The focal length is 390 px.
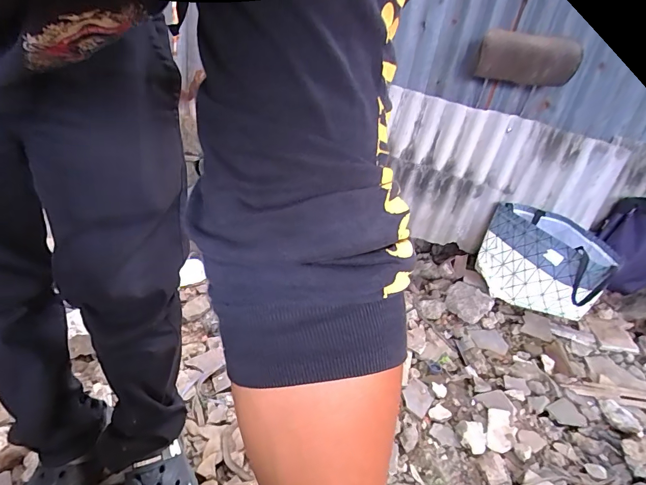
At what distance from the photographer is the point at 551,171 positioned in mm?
1236

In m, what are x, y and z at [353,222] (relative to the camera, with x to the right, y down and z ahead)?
(0.012, -0.008, 0.158)

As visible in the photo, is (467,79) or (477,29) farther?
(467,79)

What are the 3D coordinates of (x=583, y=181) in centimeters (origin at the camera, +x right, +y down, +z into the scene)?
(81.1, -19.0, 123.2)

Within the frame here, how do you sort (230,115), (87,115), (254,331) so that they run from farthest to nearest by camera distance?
1. (87,115)
2. (254,331)
3. (230,115)

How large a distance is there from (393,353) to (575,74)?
1.19 metres

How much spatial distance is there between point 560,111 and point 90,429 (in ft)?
4.48

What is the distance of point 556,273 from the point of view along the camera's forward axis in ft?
3.56

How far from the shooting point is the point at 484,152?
1.29 metres

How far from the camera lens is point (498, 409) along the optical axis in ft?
3.03

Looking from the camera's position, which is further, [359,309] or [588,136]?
[588,136]

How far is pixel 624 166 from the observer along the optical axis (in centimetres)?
111.5

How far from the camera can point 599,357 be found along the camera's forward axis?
1.08m

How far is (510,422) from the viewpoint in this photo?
90.0 cm

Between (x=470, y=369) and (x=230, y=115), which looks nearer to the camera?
(x=230, y=115)

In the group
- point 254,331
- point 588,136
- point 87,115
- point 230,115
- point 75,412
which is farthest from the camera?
point 588,136

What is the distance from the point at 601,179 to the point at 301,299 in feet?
4.46

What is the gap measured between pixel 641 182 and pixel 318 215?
52.83 inches

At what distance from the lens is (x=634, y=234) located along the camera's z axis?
3.638ft

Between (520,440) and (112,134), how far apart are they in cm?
94.6

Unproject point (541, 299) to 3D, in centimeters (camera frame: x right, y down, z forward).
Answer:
(63.5, 16.7, 114.9)

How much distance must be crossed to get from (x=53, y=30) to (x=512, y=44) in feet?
3.79

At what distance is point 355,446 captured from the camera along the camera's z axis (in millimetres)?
180
